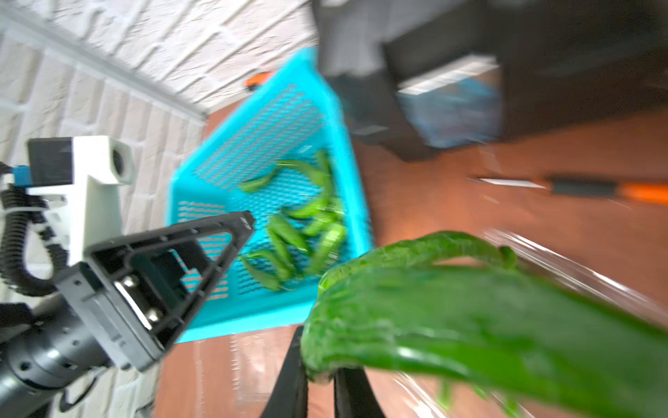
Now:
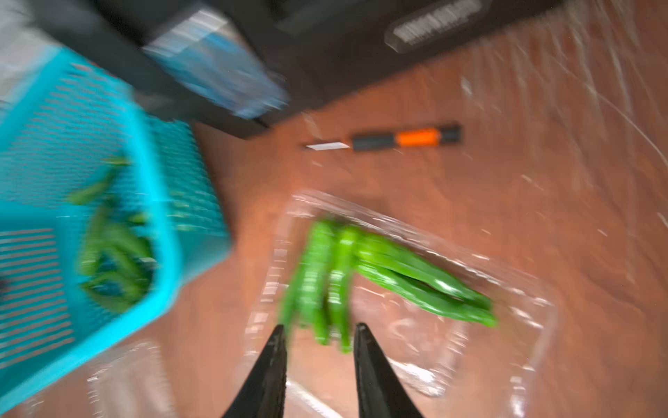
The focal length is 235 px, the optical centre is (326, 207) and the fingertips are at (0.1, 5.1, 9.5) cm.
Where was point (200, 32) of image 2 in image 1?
[458, 77]
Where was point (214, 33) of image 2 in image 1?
[470, 78]
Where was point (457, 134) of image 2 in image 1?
out of view
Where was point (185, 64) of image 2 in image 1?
[423, 102]
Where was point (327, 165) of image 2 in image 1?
[504, 202]
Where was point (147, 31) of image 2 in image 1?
[408, 76]
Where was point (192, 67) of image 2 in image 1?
[428, 105]
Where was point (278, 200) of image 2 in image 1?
[435, 226]
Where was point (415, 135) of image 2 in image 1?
[659, 190]
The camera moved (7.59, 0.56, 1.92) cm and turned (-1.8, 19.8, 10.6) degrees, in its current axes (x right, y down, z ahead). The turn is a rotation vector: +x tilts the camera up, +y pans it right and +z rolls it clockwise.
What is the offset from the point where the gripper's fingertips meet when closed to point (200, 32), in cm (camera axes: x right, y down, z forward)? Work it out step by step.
Match in image 1: (458, 77)
Lens distortion: small
With the camera's turn undone = (458, 77) rotated by (1.8, -19.8, -10.6) degrees = (344, 68)
Shift in x = 344 - 200 = 144 px
Pixels from centre = 344 - 326 = 18 px
Depth = (focal length * move right - pixels from centre * move ahead) / shift = (235 * 7.59 - 18 * 1.92) / 144 = (1783.65 - 34.56) / 144 = 1749.09 / 144 = 12.1 cm
Right of the camera ~ -6.5 cm
Down from the camera ~ -8.4 cm
From the fingertips = (right, down, depth) - fingertips = (-6.5, -8.4, 12.1) - (0.1, 5.1, 9.5) = (-6.6, -13.5, 2.6) cm
Between the fingers? no
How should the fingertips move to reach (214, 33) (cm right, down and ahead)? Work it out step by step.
Match in image 1: (470, 78)
Lens distortion: small
With the camera's turn undone = (470, 78) rotated by (1.8, -19.8, -10.6) degrees = (354, 69)
Shift in x = 354 - 214 = 140 px
Pixels from centre = 354 - 326 = 28 px
Depth = (focal length * move right - pixels from centre * move ahead) / shift = (235 * 7.59 - 28 * 1.92) / 140 = (1783.65 - 53.76) / 140 = 1729.89 / 140 = 12.4 cm
Right of the camera ~ -6.0 cm
Down from the camera ~ -8.6 cm
From the fingertips = (right, down, depth) - fingertips = (-6.0, -8.6, 12.4) - (0.1, 5.1, 9.5) = (-6.1, -13.7, 2.9) cm
Between the fingers? no
